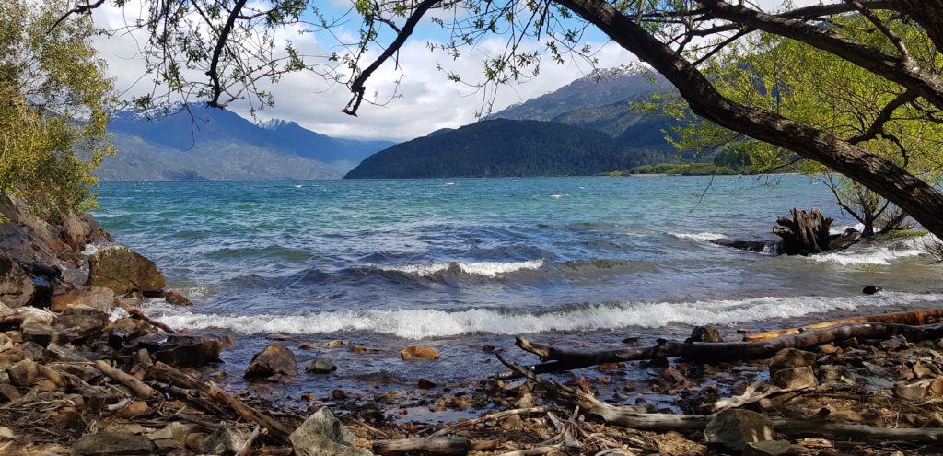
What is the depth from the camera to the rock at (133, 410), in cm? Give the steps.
Edges: (117, 416), (148, 405)
Real span across the line of sight ≈ 28.9 cm
Apparent span = √((148 − 117)² + (416 − 405)²) = 33 px
Focal length ≈ 550 px
Depth = focal length × real span / apparent span = 550 × 28.9 / 33 = 481.7 cm
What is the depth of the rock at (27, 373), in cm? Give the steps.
Edges: (9, 378), (40, 365)
Real span across the line of sight ≈ 31.4 cm
Apparent span = √((40 − 9)² + (378 − 365)²) = 34 px
Depth = focal length × real span / apparent span = 550 × 31.4 / 34 = 507.9 cm
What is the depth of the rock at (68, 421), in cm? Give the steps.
Edges: (55, 419), (84, 421)
Real span across the line of sight ≈ 23.2 cm
Apparent span = √((84 − 55)² + (421 − 419)²) = 29 px
Depth = focal length × real span / apparent span = 550 × 23.2 / 29 = 440.0 cm
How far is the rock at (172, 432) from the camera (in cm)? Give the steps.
Edges: (147, 435), (186, 439)
Real span across the line of sight ≈ 30.4 cm
Apparent span = √((186 − 147)² + (439 − 435)²) = 39 px
Depth = focal length × real span / apparent span = 550 × 30.4 / 39 = 428.7 cm
